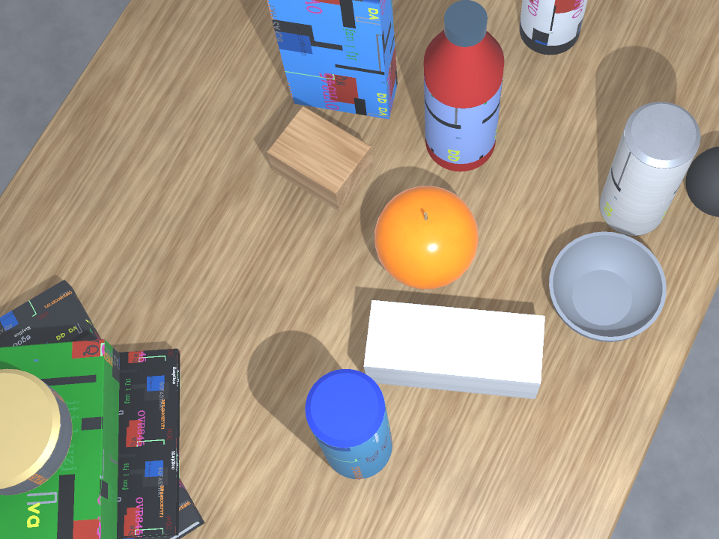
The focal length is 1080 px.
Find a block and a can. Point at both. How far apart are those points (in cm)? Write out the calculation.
Block: at (454, 349), depth: about 80.5 cm
Can: at (648, 167), depth: about 76.0 cm
Offset across the image: about 18.7 cm
Depth offset = 80.5 - 76.0 = 4.5 cm
Straight-line distance = sqrt(offset across the image^2 + depth offset^2) = sqrt(18.7^2 + 4.5^2) = 19.2 cm
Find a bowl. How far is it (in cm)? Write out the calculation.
Pixel: (607, 287)
Opposite edges: (566, 245), (648, 327)
Apparent size = sqrt((648 - 566)^2 + (327 - 245)^2) = 116 px
Physical size: about 8.8 cm
Distance from the camera = focal length * physical size / apparent size = 1080 * 8.8 / 116 = 81.9 cm
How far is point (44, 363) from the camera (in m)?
0.80
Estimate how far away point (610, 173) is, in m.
0.83
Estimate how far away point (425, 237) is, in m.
0.81
